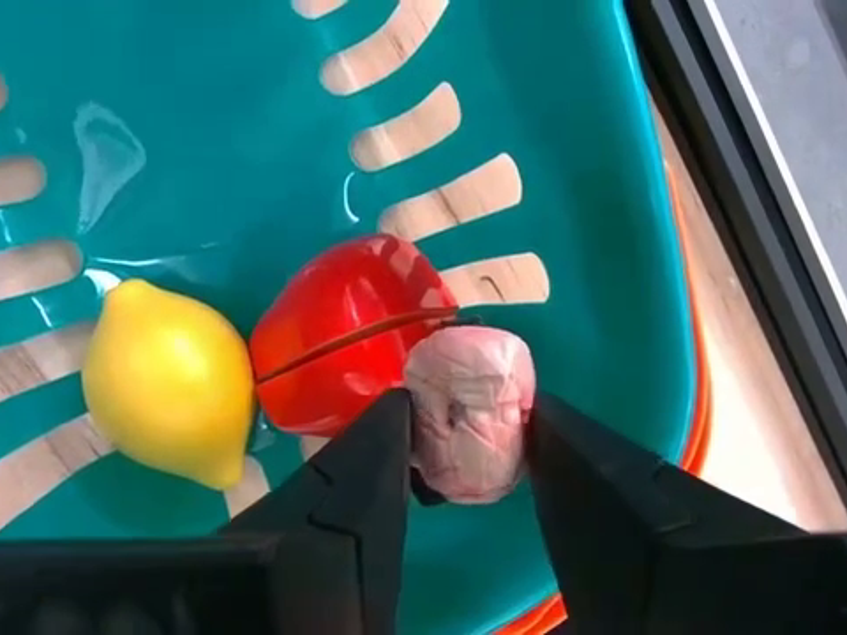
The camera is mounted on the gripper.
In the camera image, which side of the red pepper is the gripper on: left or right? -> right
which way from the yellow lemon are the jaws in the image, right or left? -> right
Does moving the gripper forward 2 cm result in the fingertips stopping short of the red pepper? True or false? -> true
